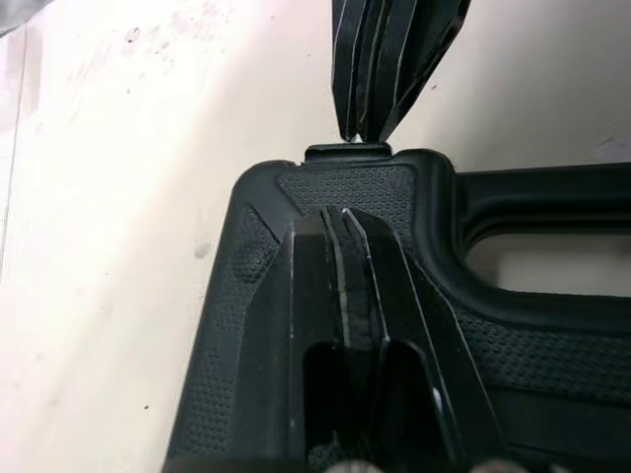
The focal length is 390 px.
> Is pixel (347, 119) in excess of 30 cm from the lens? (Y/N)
N.
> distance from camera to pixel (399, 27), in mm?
96 mm.
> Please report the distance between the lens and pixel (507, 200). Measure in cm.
10.1 cm.
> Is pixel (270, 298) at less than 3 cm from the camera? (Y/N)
N.
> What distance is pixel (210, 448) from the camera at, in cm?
8.4 cm.
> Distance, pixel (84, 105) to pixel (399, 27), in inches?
13.2 in.
